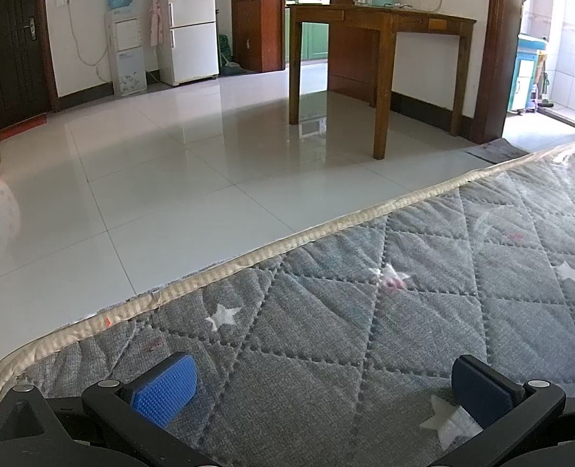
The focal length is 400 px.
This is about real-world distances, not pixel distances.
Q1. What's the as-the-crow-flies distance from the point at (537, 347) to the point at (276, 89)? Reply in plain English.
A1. approx 11.5 ft

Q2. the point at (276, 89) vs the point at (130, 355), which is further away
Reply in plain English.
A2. The point at (276, 89) is the farther one.

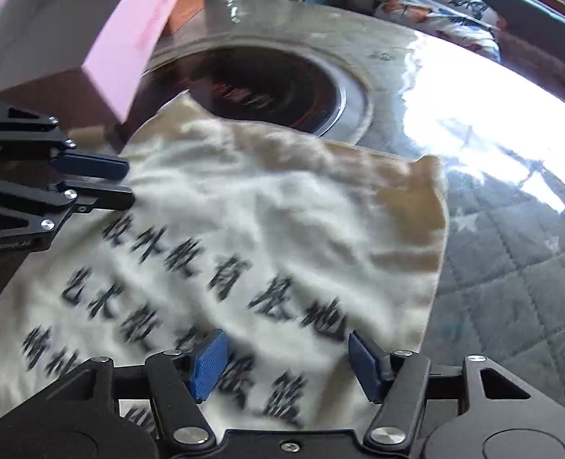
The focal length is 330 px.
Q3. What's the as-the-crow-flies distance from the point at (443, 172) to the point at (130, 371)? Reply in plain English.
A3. approx 0.7 ft

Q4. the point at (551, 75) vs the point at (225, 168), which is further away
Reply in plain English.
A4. The point at (551, 75) is the farther one.

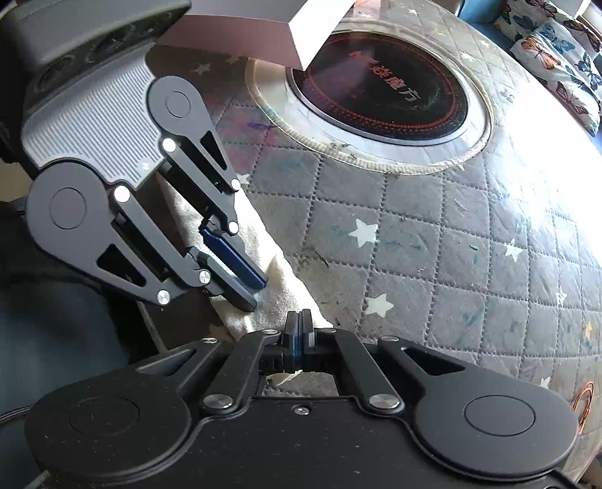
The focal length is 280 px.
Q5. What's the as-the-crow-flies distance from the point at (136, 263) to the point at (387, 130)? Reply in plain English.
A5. approx 0.8 ft

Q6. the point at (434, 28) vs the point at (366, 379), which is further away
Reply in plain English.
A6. The point at (434, 28) is the farther one.

